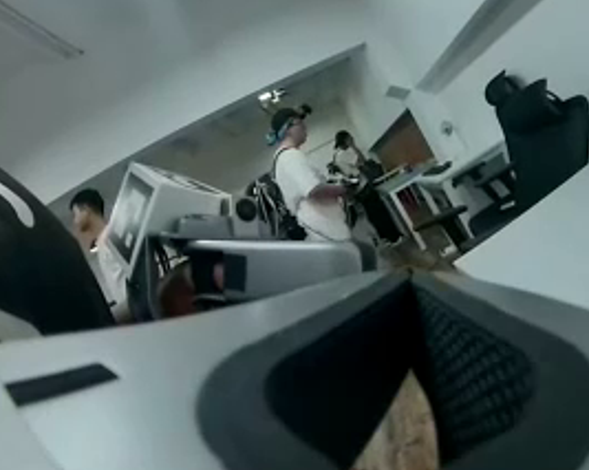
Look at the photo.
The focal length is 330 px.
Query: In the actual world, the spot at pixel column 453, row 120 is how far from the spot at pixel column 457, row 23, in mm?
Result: ~1203 mm
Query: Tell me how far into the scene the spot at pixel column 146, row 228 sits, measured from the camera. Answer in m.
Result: It's 0.225 m away.
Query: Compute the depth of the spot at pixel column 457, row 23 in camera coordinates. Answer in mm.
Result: Around 1279 mm.
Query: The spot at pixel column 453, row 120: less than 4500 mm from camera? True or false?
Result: True.
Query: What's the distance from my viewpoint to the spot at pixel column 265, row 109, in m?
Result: Approximately 4.402 m.
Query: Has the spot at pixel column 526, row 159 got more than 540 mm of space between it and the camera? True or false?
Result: True.
